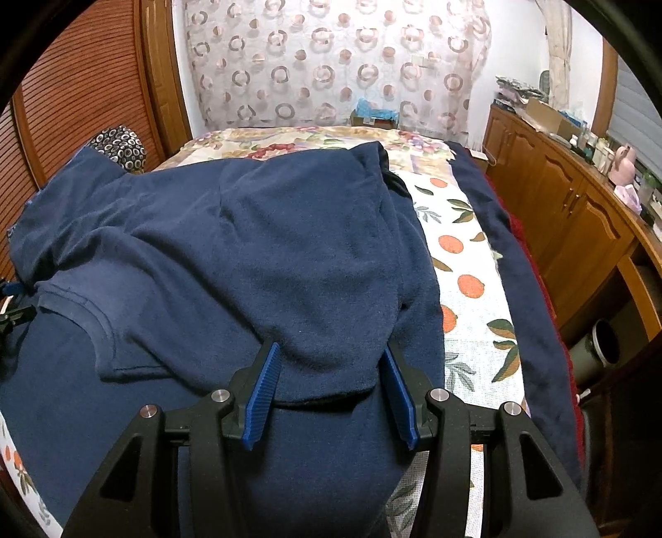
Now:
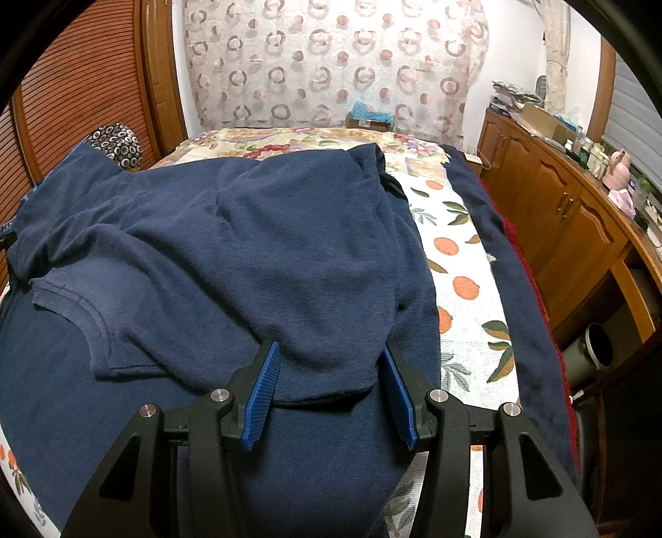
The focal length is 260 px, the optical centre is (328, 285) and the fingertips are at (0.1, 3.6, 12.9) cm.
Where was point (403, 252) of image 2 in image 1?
[406, 250]
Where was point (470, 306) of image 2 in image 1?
[475, 304]
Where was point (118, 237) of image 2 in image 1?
[122, 240]
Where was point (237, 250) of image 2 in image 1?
[238, 251]
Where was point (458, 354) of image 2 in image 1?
[462, 354]
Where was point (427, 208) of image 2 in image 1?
[431, 206]
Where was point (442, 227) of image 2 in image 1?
[446, 225]
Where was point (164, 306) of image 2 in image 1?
[168, 308]
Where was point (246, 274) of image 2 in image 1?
[247, 275]
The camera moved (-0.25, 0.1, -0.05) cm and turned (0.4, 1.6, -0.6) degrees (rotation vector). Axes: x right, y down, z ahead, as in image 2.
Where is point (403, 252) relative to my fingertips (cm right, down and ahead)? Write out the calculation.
Same point in image 1: (406, 250)
Lens distortion: small
With the camera's turn undone = (406, 250) rotated by (-0.4, -1.6, 0.6) degrees = (398, 253)
Shift in x = 398 − 403 = -5 px, too small to triangulate
Estimated depth ≈ 16.3 cm
Right of the camera ≈ 4.8 cm
Down from the camera ≈ -2.2 cm
From the fingertips = (right, down, depth) − fingertips = (4.8, -2.2, 16.3) − (0.1, 3.6, 12.9) = (4.7, -5.8, 3.4) cm
If I closed now, would that point be between the fingertips? no
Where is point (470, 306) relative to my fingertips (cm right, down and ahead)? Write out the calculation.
Same point in image 1: (475, 304)
Lens distortion: too large to triangulate
Estimated depth ≈ 17.6 cm
Right of the camera ≈ 10.7 cm
Down from the camera ≈ 1.6 cm
From the fingertips = (right, down, depth) − fingertips = (10.7, 1.6, 17.6) − (0.1, 3.6, 12.9) = (10.6, -2.0, 4.7) cm
If I closed now, would that point be between the fingertips? no
